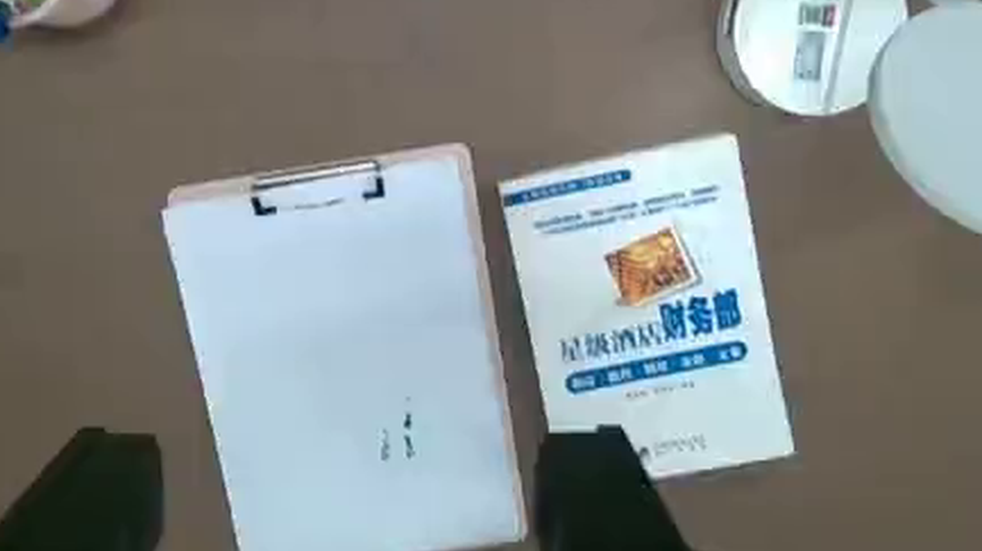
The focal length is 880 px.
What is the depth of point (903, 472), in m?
0.66
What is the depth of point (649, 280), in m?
0.63
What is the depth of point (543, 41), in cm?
62.1
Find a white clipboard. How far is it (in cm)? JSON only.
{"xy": [336, 280], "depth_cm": 64.0}
